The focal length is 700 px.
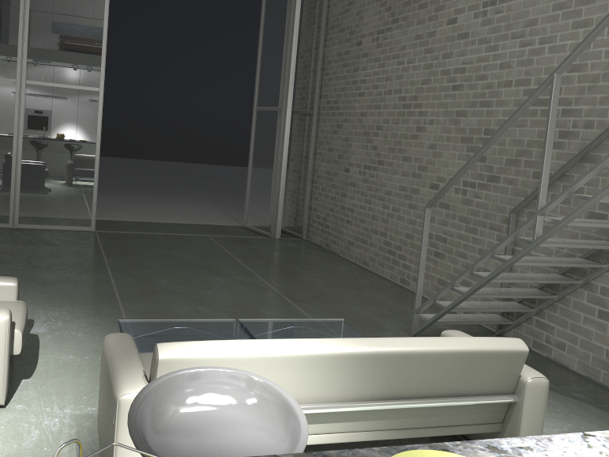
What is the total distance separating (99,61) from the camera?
32.0 feet

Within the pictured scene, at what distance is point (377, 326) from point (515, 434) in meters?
2.74

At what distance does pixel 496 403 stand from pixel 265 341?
1.29 meters

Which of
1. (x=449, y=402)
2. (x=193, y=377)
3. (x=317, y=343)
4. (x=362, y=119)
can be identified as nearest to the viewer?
(x=193, y=377)

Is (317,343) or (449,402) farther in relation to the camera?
(449,402)

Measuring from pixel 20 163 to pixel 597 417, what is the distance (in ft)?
26.2

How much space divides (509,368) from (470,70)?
4216mm

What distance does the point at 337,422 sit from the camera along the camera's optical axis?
129 inches

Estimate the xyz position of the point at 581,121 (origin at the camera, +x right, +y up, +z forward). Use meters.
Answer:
(2.17, 0.84, 5.44)

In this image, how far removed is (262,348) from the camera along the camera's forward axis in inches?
118

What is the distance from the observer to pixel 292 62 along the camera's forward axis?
1065 centimetres

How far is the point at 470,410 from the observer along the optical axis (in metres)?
3.49

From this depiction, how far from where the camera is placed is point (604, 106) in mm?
5215

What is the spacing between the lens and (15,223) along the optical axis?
970 cm

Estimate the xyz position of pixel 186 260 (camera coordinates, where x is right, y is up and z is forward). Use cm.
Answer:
(-142, -39, 851)

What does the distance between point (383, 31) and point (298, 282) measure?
3462 mm

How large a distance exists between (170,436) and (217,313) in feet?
14.5

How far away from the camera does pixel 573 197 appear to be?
4.25 meters

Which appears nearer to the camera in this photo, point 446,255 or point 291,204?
point 446,255

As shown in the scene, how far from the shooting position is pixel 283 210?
11.8 m

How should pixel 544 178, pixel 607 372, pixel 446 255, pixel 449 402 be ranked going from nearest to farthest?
pixel 449 402, pixel 544 178, pixel 607 372, pixel 446 255

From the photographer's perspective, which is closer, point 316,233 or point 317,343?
point 317,343

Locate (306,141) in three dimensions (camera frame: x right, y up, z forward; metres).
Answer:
(0.04, 1.38, 11.10)
